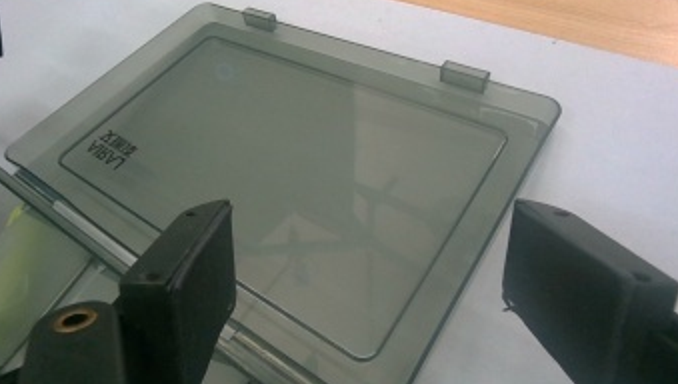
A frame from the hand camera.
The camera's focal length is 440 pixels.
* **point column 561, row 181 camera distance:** 16.6 cm
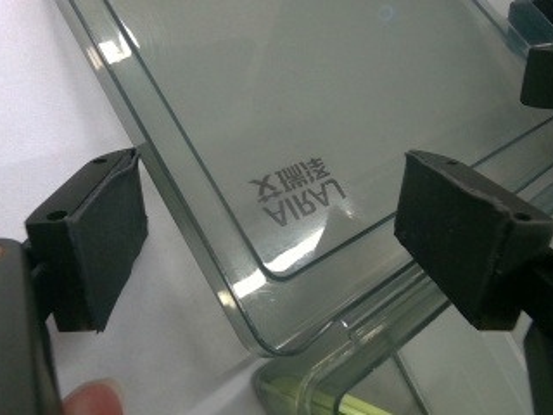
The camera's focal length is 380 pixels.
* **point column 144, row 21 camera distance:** 11.6 cm
